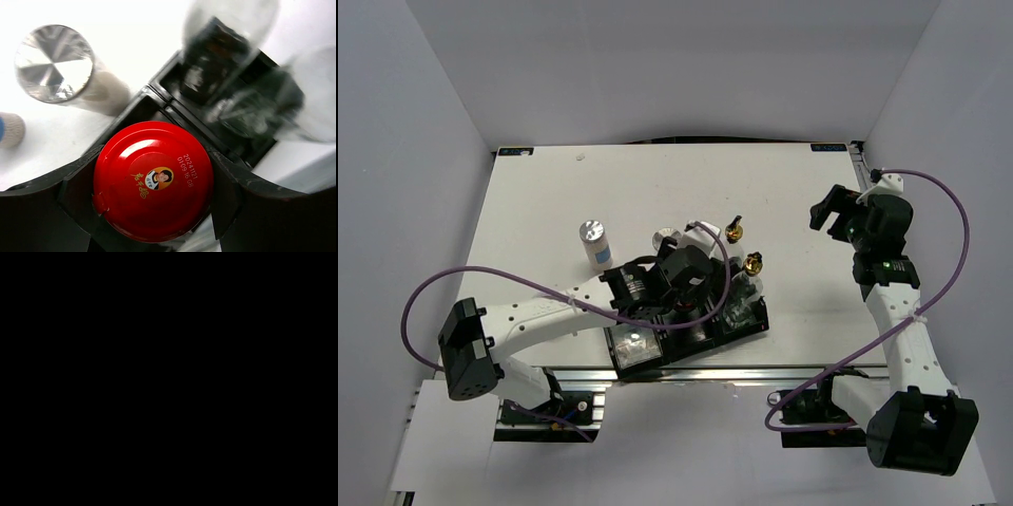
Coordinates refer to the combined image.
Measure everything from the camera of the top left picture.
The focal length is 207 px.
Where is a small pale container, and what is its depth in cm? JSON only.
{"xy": [8, 128], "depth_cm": 29.8}
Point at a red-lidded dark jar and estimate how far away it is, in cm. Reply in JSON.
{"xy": [153, 180], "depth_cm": 10.4}
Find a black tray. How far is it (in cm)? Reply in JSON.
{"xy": [158, 97], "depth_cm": 24.4}
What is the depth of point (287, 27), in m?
0.313
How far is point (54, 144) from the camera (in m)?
0.330
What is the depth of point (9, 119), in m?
0.308
